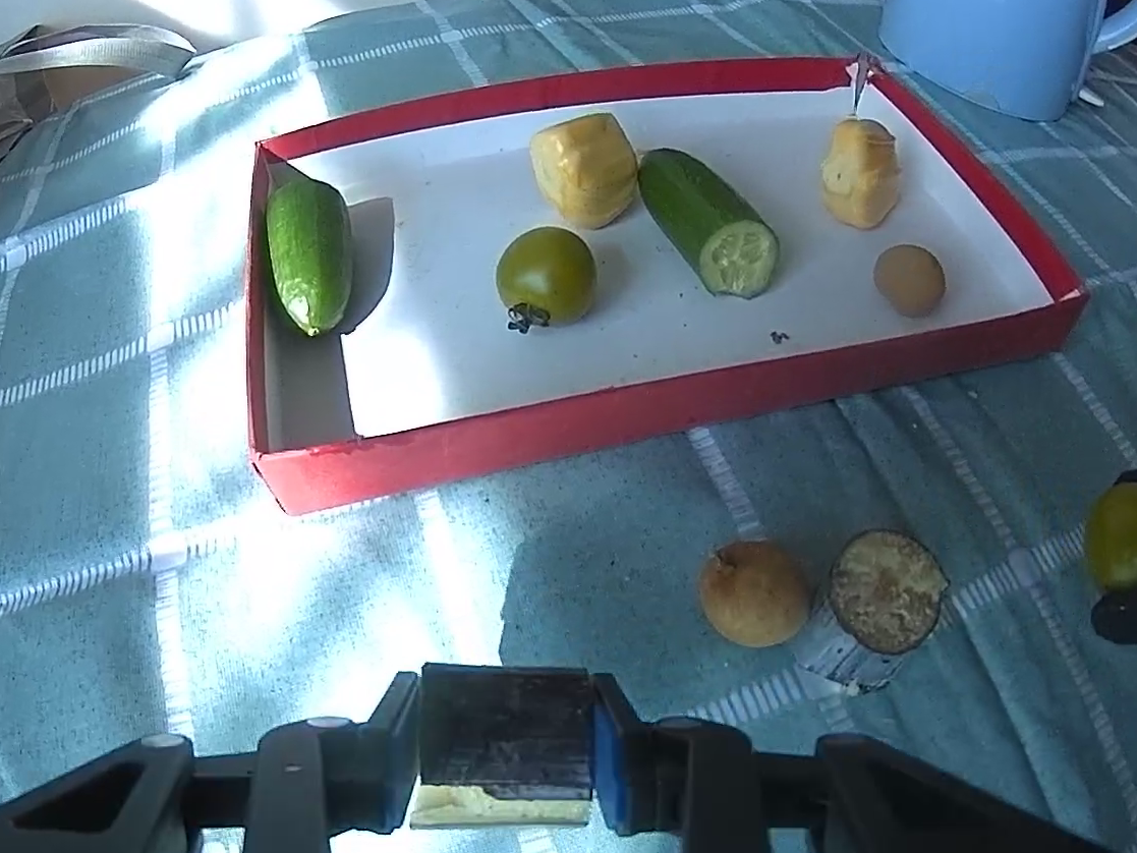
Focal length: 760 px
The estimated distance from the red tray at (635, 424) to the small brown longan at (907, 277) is 13 cm.
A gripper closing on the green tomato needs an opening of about 3 cm.
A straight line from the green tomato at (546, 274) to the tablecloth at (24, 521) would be 21 cm long.
